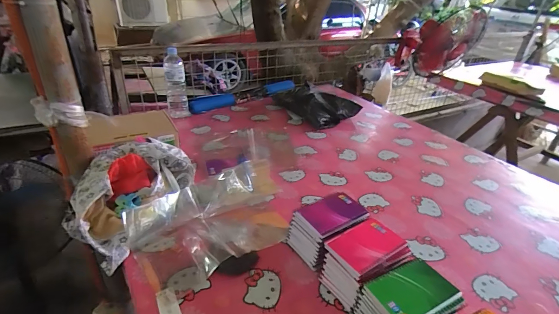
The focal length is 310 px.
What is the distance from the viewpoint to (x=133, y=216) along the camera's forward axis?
25.80 inches

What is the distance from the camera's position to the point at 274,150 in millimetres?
1077

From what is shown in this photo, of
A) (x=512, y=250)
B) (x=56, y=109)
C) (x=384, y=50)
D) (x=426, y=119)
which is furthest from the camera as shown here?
(x=426, y=119)

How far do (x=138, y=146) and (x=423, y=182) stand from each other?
2.660 feet

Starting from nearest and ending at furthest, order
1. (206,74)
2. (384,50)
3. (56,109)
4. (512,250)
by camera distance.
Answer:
(56,109)
(512,250)
(206,74)
(384,50)

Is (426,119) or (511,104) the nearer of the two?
(511,104)

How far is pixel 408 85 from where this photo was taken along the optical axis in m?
2.228

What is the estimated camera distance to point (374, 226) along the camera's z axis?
604 millimetres

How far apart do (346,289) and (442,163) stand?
26.69 inches

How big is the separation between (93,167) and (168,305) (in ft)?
1.177

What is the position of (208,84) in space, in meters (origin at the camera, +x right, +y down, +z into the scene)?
(-0.385, -0.394, 1.667)

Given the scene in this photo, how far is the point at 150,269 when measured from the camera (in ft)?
2.026

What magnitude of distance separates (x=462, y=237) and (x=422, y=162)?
1.175 ft

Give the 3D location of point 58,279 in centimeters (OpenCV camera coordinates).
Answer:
(-100.6, 55.7, 140.5)

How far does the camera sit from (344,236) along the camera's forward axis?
57.1 cm

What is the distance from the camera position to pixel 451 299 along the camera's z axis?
0.477 meters

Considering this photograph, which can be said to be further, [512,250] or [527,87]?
[527,87]

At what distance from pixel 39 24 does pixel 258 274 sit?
2.019 ft

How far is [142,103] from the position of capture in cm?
146.0

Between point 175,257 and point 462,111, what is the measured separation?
2.645m

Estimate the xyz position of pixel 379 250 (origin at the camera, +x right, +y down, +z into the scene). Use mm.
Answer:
(176, 165, 544)

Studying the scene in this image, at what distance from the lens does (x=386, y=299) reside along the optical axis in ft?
1.540

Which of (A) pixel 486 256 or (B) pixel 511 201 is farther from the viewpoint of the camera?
(B) pixel 511 201
